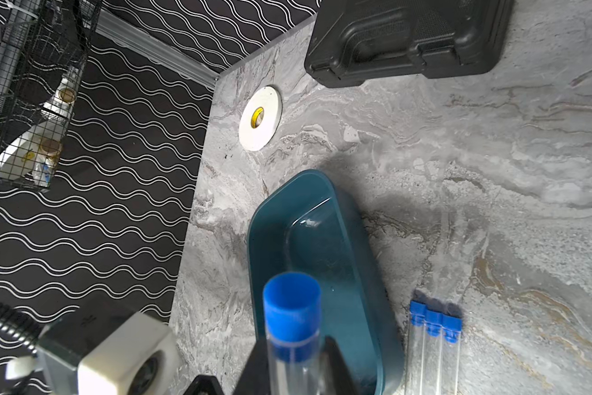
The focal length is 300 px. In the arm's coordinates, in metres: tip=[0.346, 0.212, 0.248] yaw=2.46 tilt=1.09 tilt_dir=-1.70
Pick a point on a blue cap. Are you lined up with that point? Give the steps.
Blue cap: pixel (452, 323)
Where the gripper would land if lowered vertically: (499, 335)
Offset right in the image ≈ -0.032 m
Offset up in the image ≈ 0.008 m
Image right, in the arm's axes = (cos(yaw), sin(yaw)) = (cos(2.46), sin(2.46)) = (-0.777, 0.630)
Image up, in the arm's axes = (-sin(yaw), cos(yaw)) = (-0.630, -0.777)
Move = offset right × image right + offset up × image up = -0.032 × (-0.777, 0.630) + 0.008 × (-0.630, -0.777) = (0.020, -0.026) m
New position = tip + move = (0.346, 0.212) + (0.020, -0.026) = (0.366, 0.186) m
Distance to move = √(0.020² + (-0.026)²) = 0.033 m
Lined up (within 0.02 m)? 0.033 ≥ 0.02, so no
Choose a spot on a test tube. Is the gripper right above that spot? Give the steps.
Test tube: pixel (291, 292)
Where the gripper would land if lowered vertically: (499, 335)
Offset right in the image ≈ 0.017 m (measured parallel to the ground, though from here the point appears left of the landing spot)
Offset up in the image ≈ 0.016 m
Image right, in the arm's axes = (cos(yaw), sin(yaw)) = (cos(2.46), sin(2.46)) = (-0.777, 0.630)
Image up, in the arm's axes = (-sin(yaw), cos(yaw)) = (-0.630, -0.777)
Move = offset right × image right + offset up × image up = 0.017 × (-0.777, 0.630) + 0.016 × (-0.630, -0.777) = (-0.023, -0.002) m
New position = tip + move = (0.346, 0.212) + (-0.023, -0.002) = (0.323, 0.210) m
Distance to move = √((-0.023)² + (-0.002)²) = 0.023 m
Lined up (within 0.02 m)? 0.023 ≥ 0.02, so no
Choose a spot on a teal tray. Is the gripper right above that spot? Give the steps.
Teal tray: pixel (306, 232)
Where the gripper would land if lowered vertically: (499, 335)
Offset right in the image ≈ -0.216 m
Offset up in the image ≈ 0.117 m
Image right, in the arm's axes = (cos(yaw), sin(yaw)) = (cos(2.46), sin(2.46)) = (-0.777, 0.630)
Image up, in the arm's axes = (-sin(yaw), cos(yaw)) = (-0.630, -0.777)
Move = offset right × image right + offset up × image up = -0.216 × (-0.777, 0.630) + 0.117 × (-0.630, -0.777) = (0.094, -0.227) m
New position = tip + move = (0.346, 0.212) + (0.094, -0.227) = (0.440, -0.015) m
Distance to move = √(0.094² + (-0.227)²) = 0.246 m
Lined up (within 0.02 m)? 0.246 ≥ 0.02, so no
